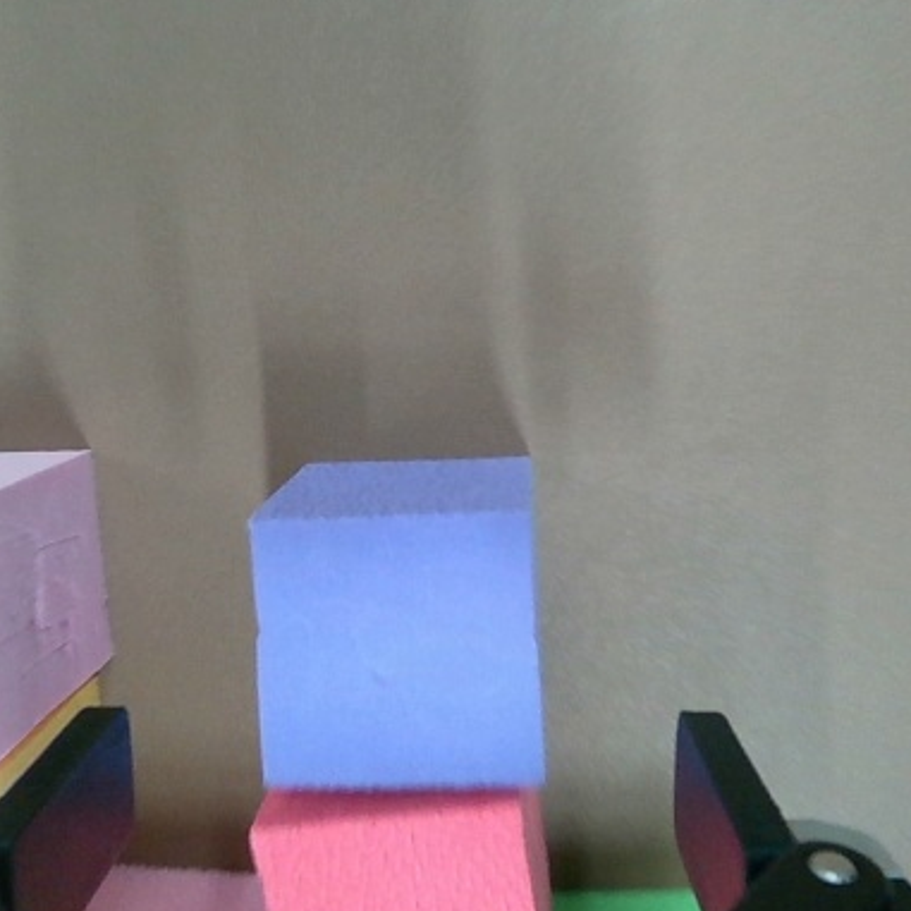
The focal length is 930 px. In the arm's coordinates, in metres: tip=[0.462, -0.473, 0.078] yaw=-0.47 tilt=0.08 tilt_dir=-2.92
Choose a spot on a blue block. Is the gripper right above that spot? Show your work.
Blue block: at (393, 570)
Going straight down, the gripper lands at: (417, 708)
Gap right in the image ~ -0.003 m
Gap up in the image ~ 0.029 m
Image right, in the arm's axes = (cos(yaw), sin(yaw)) = (cos(-0.47), sin(-0.47)) = (0.892, -0.453)
Image up, in the arm's axes = (-sin(yaw), cos(yaw)) = (0.453, 0.892)
Move = gap right * image right + gap up * image up = -0.003 * (0.892, -0.453) + 0.029 * (0.453, 0.892) = (0.010, 0.027) m
Target = tip + move = (0.462, -0.473) + (0.010, 0.027) = (0.472, -0.446) m
Length of the move = sqrt(0.010**2 + 0.027**2) = 0.029 m
Lined up (within 0.02 m)? 0.029 >= 0.02, so no
